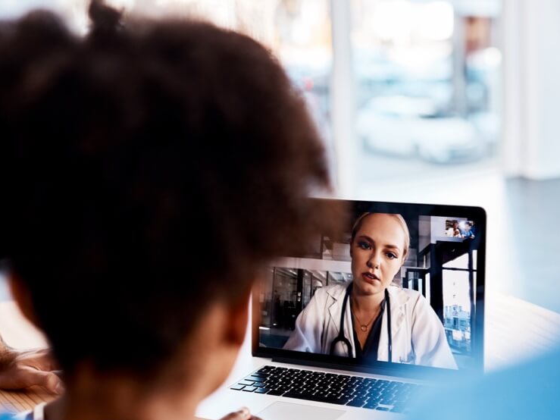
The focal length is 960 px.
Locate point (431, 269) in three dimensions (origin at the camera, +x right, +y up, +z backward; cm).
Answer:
(20, -8, -132)

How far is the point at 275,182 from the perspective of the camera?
59 centimetres

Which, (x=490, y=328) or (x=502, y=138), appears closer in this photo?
(x=490, y=328)

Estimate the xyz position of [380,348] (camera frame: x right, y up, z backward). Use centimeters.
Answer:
(14, -19, -131)

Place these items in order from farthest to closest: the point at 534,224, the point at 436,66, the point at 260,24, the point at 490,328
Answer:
the point at 436,66
the point at 534,224
the point at 490,328
the point at 260,24

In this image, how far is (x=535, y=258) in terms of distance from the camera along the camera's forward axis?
4273 mm

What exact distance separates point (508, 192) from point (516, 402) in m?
5.21

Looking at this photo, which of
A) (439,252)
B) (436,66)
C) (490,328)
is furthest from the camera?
(436,66)

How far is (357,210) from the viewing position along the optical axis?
4.47 ft

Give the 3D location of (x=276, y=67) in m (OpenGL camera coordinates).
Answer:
(0.00, 0.09, -0.64)

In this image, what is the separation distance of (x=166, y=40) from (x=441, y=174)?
541cm

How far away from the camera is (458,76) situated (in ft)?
19.5

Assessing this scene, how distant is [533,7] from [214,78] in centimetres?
560

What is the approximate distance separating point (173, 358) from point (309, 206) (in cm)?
13

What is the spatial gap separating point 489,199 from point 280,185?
4998 mm

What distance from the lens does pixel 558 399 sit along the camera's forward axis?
53cm

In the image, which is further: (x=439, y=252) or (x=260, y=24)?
(x=439, y=252)

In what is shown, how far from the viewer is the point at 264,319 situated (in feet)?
4.63

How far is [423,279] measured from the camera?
1.31m

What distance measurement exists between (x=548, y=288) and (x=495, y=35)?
2535 millimetres

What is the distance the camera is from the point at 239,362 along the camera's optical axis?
1.42m

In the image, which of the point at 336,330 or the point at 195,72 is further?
the point at 336,330

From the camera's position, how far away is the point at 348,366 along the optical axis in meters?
1.34
